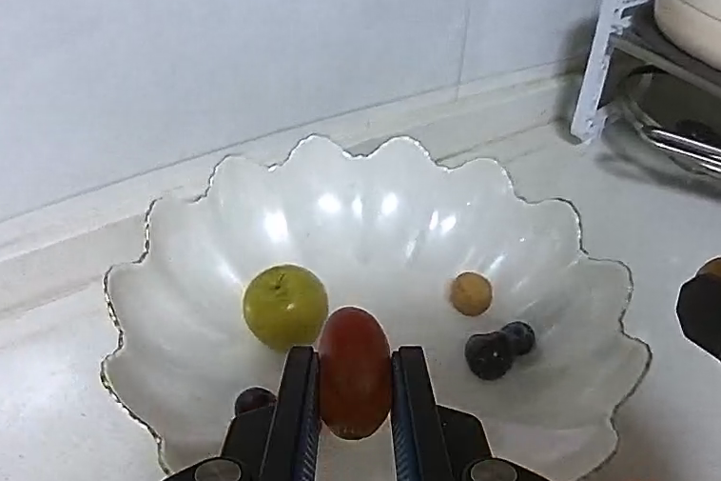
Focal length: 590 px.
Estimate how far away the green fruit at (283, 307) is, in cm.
32.2
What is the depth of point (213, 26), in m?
0.349
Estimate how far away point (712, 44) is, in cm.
40.1
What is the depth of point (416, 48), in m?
0.453
